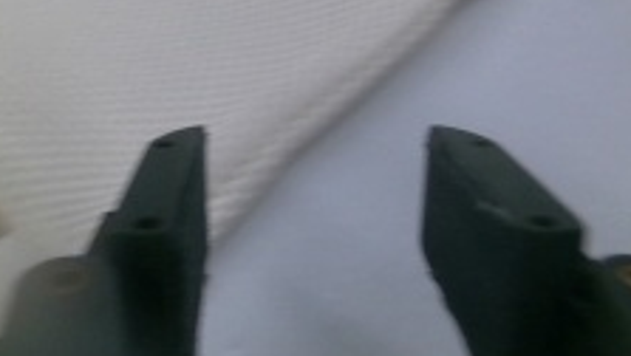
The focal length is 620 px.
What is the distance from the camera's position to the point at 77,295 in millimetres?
66

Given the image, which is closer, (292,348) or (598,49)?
(292,348)

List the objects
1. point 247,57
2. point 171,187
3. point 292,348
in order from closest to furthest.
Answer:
point 171,187 → point 292,348 → point 247,57

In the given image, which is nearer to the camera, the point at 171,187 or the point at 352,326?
the point at 171,187

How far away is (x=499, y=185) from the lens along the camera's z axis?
8.6 cm

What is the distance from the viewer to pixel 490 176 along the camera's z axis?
8.8 cm

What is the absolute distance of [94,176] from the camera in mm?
169

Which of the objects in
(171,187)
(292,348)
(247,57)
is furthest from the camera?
(247,57)

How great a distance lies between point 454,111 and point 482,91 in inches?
0.54

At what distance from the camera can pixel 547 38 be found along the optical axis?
0.218 m

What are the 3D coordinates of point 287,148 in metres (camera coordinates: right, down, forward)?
(-0.009, -0.009, 0.180)

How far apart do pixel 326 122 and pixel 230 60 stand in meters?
0.040

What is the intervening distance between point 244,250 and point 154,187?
0.080 m

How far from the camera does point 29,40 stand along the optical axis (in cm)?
20.2

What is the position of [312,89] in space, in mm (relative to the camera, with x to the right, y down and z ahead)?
(-1, -28, 193)

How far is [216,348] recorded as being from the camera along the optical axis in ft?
0.470

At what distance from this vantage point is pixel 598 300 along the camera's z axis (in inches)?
2.86

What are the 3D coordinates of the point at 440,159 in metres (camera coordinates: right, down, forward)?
(0.019, -0.003, 0.096)

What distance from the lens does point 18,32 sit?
204mm

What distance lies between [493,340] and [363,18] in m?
0.151

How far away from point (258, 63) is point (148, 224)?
0.431 feet

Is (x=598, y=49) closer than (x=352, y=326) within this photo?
No

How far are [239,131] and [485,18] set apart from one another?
0.102 m
